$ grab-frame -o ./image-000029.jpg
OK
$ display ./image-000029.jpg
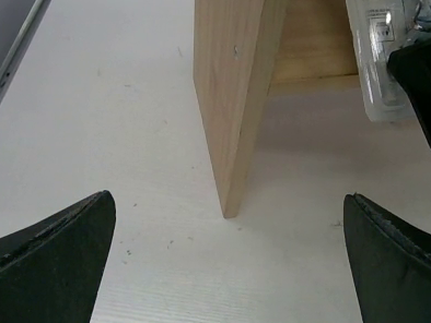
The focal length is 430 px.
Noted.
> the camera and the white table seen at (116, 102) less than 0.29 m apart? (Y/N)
N
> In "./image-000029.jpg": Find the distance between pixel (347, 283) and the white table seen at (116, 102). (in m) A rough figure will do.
0.33 m
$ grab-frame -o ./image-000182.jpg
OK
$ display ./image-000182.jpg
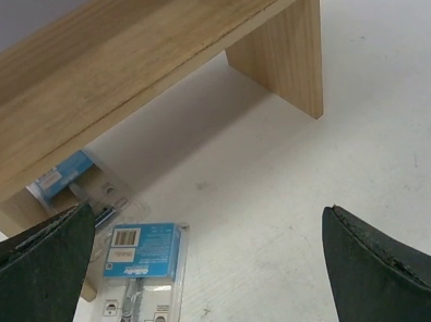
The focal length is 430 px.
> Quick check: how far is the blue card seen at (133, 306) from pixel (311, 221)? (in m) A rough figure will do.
0.23 m
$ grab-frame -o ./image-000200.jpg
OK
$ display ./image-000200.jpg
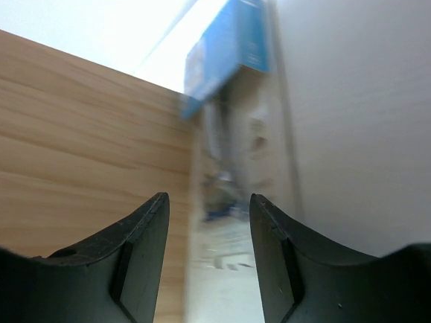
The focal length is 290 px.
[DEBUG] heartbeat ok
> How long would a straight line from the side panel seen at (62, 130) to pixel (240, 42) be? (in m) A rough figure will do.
0.13 m
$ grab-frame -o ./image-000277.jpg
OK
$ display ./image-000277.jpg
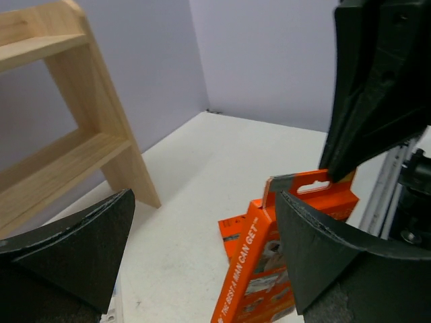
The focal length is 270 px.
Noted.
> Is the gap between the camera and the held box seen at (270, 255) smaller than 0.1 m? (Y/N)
N
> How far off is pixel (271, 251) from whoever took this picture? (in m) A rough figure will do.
0.20 m
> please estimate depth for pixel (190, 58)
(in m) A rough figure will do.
1.01 m
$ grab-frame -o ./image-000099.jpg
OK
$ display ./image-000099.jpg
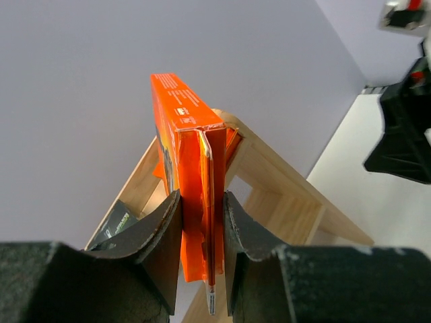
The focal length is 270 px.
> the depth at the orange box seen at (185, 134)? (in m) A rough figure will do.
0.12 m
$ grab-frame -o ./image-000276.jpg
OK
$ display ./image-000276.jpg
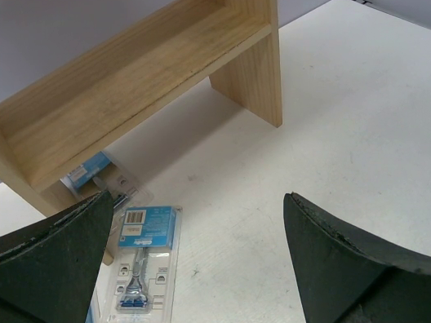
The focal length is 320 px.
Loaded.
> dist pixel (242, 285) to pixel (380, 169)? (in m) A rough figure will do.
0.29 m
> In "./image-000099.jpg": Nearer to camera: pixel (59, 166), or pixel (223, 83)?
pixel (59, 166)
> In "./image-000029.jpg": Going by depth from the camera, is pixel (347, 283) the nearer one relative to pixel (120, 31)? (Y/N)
Y
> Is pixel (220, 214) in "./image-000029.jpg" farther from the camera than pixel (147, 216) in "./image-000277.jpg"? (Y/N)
N
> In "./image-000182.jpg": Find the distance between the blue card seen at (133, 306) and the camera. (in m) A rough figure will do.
0.48 m
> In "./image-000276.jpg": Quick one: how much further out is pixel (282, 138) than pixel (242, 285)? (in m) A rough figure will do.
0.15 m
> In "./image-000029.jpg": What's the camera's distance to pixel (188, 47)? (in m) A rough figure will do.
0.58 m
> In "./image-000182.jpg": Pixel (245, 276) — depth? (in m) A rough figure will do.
0.48 m
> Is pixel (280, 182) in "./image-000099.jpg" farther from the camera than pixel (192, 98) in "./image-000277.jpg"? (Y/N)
N
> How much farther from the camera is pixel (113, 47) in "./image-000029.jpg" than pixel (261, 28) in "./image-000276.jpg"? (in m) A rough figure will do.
0.13 m
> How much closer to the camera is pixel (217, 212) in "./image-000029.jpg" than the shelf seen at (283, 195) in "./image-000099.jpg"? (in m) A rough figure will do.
0.10 m
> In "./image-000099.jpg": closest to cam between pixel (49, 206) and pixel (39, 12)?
pixel (39, 12)
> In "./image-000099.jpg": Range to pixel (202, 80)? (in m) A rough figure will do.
0.61 m
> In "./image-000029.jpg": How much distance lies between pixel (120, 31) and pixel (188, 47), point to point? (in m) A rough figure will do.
0.10 m
